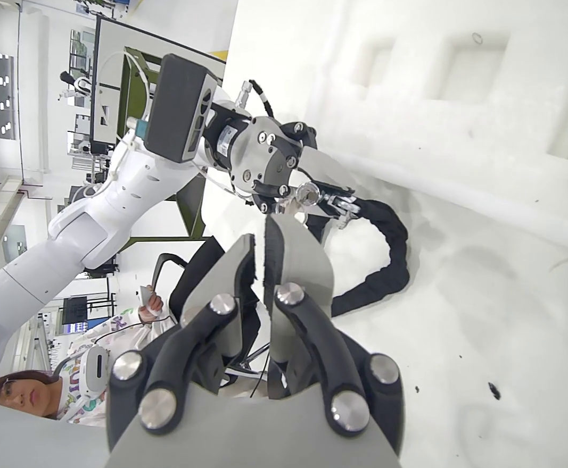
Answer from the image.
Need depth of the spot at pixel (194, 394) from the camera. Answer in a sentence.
The spot at pixel (194, 394) lies at roughly 6.0 centimetres from the camera.
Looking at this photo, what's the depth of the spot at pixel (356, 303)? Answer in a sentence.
From the viewpoint of this photo, the spot at pixel (356, 303) is 30.7 centimetres away.
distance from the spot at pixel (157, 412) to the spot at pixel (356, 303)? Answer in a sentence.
distance from the spot at pixel (157, 412) to the spot at pixel (356, 303) is roughly 28.1 centimetres
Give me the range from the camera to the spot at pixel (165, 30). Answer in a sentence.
The camera's distance to the spot at pixel (165, 30) comes out to 315.3 centimetres.
